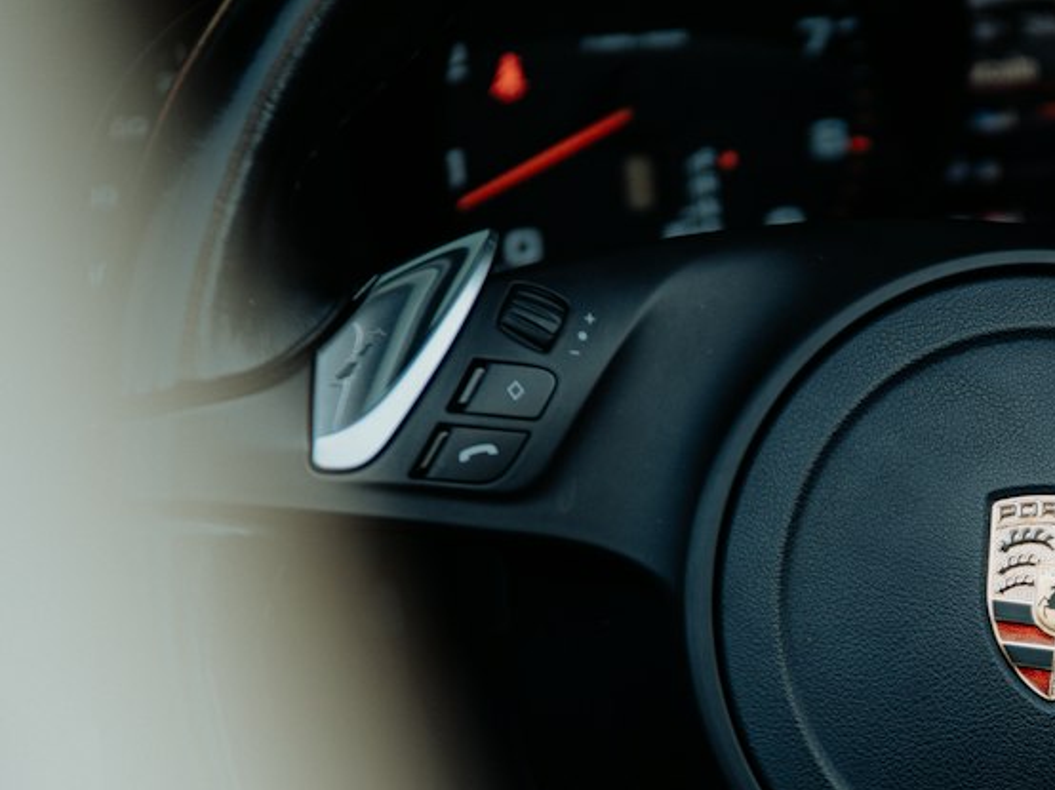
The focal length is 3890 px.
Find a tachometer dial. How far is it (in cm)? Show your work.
Position in the image: (657, 73)
Opposite edges: (444, 136), (854, 19)
Apparent size = √((854 − 444)² + (136 − 19)²) = 426 px
Real size ≈ 11.3 cm
Depth = focal length × real size / apparent size = 3890 × 11.3 / 426 = 103.2 cm
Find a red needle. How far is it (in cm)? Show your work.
Position in the image: (547, 158)
Opposite edges: (457, 206), (633, 109)
Apparent size = √((633 − 457)² + (206 − 109)²) = 201 px
Real size ≈ 5.2 cm
Depth = focal length × real size / apparent size = 3890 × 5.2 / 201 = 100.6 cm
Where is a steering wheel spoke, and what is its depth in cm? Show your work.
Position in the image: (490, 400)
Opposite edges: (132, 469), (783, 341)
Apparent size = √((783 − 132)² + (469 − 341)²) = 663 px
Real size ≈ 12.9 cm
Depth = focal length × real size / apparent size = 3890 × 12.9 / 663 = 75.7 cm
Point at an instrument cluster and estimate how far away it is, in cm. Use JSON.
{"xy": [886, 42], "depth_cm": 104.4}
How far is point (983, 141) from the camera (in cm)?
104.6
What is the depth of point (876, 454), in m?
0.759
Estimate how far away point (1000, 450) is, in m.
0.759
